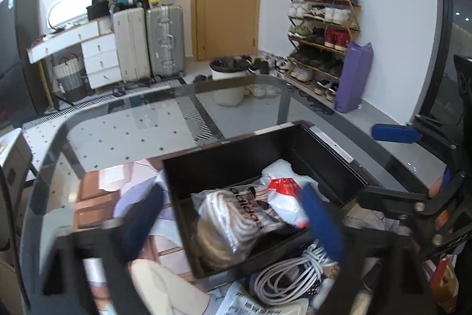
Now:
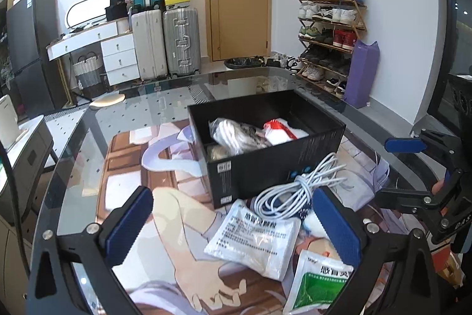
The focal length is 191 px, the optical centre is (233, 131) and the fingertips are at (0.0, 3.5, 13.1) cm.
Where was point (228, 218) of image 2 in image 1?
[225, 306]
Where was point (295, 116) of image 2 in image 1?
[299, 155]
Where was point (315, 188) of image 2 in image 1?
[326, 267]
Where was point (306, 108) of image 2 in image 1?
[314, 146]
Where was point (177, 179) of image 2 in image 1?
[158, 248]
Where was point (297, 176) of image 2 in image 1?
[305, 248]
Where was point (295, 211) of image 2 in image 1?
[303, 292]
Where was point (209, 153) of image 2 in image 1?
[193, 235]
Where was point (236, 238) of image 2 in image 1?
out of view
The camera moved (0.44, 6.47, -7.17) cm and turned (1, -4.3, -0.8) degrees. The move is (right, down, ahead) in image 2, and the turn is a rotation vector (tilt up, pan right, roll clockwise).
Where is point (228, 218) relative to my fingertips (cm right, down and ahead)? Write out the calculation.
Same point in image 1: (225, 306)
Lens distortion: too large to triangulate
Depth by eye: about 18.6 cm
Right of the camera: about -0.5 cm
Down from the camera: about 9.1 cm
From the fingertips = (right, down, depth) - fingertips = (-0.5, 9.1, 18.6) - (0.0, 3.5, 13.1) = (-0.5, 5.6, 5.5) cm
Is that point where the fingertips would close? no
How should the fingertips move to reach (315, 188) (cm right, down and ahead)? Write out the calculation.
Same point in image 1: (326, 267)
Lens distortion: too large to triangulate
Depth by eye: about 19.3 cm
Right of the camera: about 9.2 cm
Down from the camera: about 6.3 cm
From the fingertips = (right, down, depth) - fingertips = (9.2, 6.3, 19.3) - (0.0, 3.5, 13.1) = (9.2, 2.8, 6.2) cm
Is that point where the fingertips would close? no
